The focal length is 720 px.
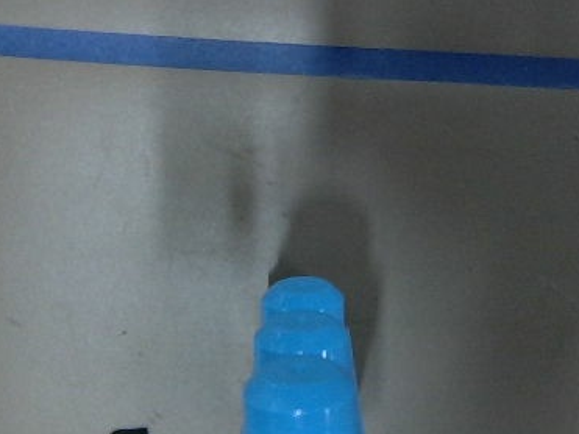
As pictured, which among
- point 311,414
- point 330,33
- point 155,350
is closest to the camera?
point 311,414

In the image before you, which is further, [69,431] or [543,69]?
[69,431]

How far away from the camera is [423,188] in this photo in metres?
0.214

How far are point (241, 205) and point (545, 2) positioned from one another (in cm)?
10.6

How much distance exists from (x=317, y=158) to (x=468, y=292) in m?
0.063

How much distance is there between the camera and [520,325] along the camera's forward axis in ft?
0.739

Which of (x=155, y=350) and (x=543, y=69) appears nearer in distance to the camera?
(x=543, y=69)

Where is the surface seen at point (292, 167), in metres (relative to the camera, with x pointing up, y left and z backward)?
(0.015, -0.001, -0.213)

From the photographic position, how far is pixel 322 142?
211 mm

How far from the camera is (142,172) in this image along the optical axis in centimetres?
21.5

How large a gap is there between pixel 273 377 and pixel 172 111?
0.271ft

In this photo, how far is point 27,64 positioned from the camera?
20.8cm

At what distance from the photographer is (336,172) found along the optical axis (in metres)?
0.213

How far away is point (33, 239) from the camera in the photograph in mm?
221

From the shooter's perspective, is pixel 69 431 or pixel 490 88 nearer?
pixel 490 88

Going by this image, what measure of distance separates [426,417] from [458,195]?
0.073 metres

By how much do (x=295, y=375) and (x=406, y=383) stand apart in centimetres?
6.6

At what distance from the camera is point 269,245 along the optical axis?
0.220 metres

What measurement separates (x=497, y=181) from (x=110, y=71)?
118 mm

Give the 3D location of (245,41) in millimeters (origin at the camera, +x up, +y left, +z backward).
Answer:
(50, 13, -205)

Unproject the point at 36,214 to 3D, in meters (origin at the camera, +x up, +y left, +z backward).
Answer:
(0.001, 0.075, -0.219)

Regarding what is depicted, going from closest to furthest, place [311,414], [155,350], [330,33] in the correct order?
1. [311,414]
2. [330,33]
3. [155,350]

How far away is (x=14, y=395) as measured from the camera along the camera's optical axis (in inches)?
9.21
